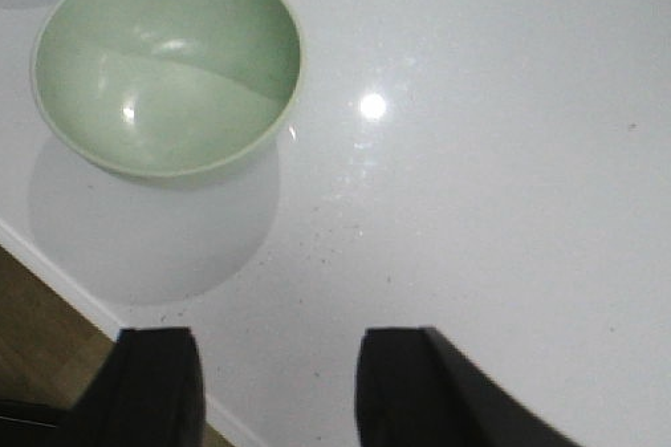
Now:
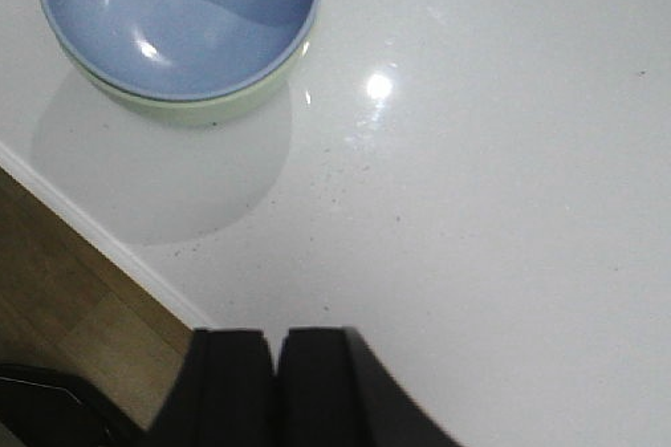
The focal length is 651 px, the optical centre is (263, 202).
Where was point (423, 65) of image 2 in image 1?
[411, 120]
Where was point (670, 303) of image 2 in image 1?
[664, 363]
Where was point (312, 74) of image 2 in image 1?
[299, 131]
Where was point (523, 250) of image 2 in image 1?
[515, 310]
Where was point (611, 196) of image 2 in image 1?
[603, 254]
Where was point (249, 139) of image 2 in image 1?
[237, 199]
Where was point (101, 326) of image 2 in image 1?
[94, 360]
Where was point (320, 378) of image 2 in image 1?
on the gripper
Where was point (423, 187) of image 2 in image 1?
[413, 246]
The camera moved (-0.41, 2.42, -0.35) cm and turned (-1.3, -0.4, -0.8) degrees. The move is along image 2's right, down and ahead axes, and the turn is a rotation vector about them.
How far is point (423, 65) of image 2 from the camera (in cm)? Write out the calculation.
Same point in image 1: (411, 120)
Lens distortion: small
Corrected for the turn = (411, 120) rotated by (1.3, 0.4, 0.8) degrees = (417, 107)
Shift in y = 107 - 65 = 42 px
Pixels from centre = 107 - 202 = -95 px
Depth = (focal length * move down - pixels from centre * move ahead) / shift = (651 * 2.42 - (-95) * (-0.35)) / 42 = (1575.42 - 33.25) / 42 = 1542.17 / 42 = 36.7 cm
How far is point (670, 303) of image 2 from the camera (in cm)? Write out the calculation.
Same point in image 1: (664, 363)
Lens distortion: small
Corrected for the turn = (664, 363) rotated by (1.3, 0.4, 0.8) degrees = (666, 354)
Shift in y = 354 - 303 = 51 px
Pixels from centre = 354 - 202 = 152 px
Depth = (focal length * move down - pixels from centre * move ahead) / shift = (651 * 2.42 - 152 * (-0.35)) / 51 = (1575.42 - (-53.2)) / 51 = 1628.62 / 51 = 31.9 cm
